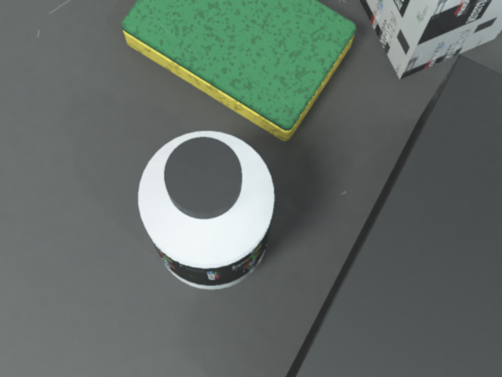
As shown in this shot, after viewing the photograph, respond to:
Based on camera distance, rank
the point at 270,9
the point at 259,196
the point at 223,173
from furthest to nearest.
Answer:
the point at 270,9 > the point at 259,196 > the point at 223,173

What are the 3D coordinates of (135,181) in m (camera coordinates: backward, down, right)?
(-0.497, -0.003, -0.060)

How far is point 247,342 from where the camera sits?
48.0 cm

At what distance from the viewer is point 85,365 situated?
18.75 inches

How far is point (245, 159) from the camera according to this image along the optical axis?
0.396 m

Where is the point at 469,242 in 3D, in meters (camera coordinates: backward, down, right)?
(-0.393, 0.022, 0.089)

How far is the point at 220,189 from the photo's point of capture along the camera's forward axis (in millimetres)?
366

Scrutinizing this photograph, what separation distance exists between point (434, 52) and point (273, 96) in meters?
0.086

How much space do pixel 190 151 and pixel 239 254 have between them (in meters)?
0.055

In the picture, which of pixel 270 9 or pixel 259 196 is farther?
pixel 270 9

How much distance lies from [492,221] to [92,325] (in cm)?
20.5

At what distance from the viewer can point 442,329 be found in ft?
1.264

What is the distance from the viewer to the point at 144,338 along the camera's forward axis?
480 millimetres

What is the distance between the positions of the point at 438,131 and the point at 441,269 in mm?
58

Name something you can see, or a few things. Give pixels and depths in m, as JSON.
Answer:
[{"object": "sponge", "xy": [246, 52], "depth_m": 0.486}]

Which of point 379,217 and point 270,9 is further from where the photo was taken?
point 270,9

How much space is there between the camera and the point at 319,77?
48.4 cm

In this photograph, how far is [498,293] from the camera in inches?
15.31
